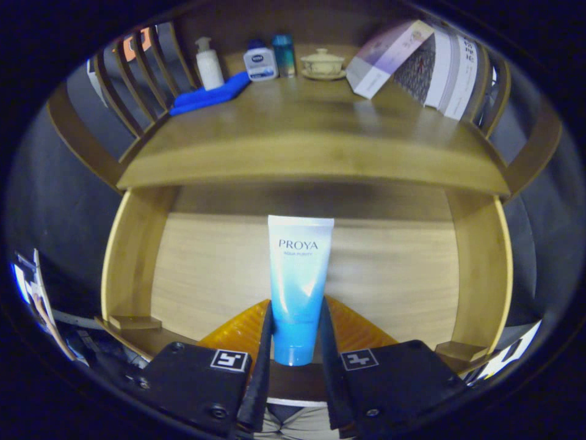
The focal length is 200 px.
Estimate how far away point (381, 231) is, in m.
0.266
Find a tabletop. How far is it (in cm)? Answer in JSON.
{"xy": [306, 146], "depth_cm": 17.8}
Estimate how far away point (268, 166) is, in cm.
17.1
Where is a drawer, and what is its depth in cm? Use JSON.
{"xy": [135, 256], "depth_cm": 21.4}
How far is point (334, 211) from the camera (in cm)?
28.6
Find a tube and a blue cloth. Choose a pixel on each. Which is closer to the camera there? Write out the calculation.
Tube: pixel (297, 282), depth ≈ 11.7 cm
Blue cloth: pixel (209, 97), depth ≈ 24.8 cm
Depths: 11.7 < 24.8
Closer: tube
